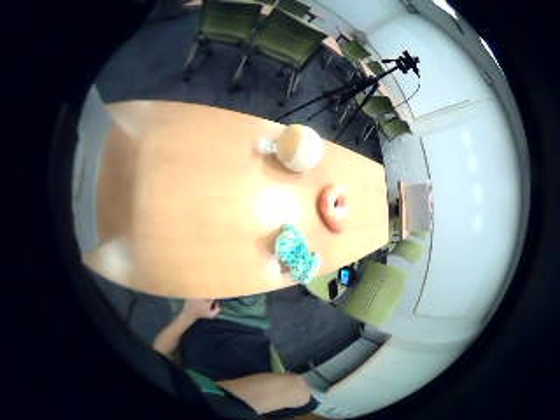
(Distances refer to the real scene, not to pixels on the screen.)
Kindly provide the distance between point <357, 252> and point <315, 223>. The distance separating point <357, 252> and point <315, 223> is roughly 11.3 inches.
Which is closer to the camera if you compare point <226, 231> and point <357, 252>? The nearer to the camera, of point <226, 231> and point <357, 252>, is point <226, 231>.
Quick one: depth of point <228, 312>? In this image, the depth of point <228, 312> is roughly 14.8 inches.
What's the range from the camera to point <329, 294>? From the viewpoint of this photo, point <329, 294> is 33.3 inches away.
Distance from camera: which is greater, point <315, 223> or point <221, 144>? Checking point <315, 223> against point <221, 144>, the farther from the camera turns out to be point <315, 223>.
